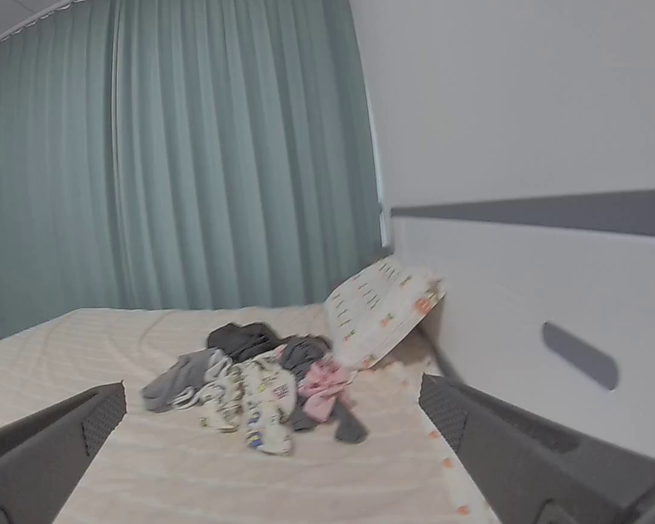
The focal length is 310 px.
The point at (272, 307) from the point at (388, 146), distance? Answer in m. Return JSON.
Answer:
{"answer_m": 1.15}
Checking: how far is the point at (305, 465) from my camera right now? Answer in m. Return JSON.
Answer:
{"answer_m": 0.55}
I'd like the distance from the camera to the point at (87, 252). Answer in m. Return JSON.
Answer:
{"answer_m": 1.79}
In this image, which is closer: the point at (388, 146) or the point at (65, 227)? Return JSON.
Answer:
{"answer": "point at (388, 146)"}
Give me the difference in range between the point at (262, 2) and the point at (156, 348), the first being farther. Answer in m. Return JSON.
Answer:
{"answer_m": 0.54}
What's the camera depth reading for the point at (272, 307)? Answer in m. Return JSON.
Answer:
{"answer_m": 1.91}
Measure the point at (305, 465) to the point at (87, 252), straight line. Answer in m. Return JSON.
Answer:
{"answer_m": 2.11}
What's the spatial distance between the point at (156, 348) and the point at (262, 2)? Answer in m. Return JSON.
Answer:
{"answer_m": 2.17}
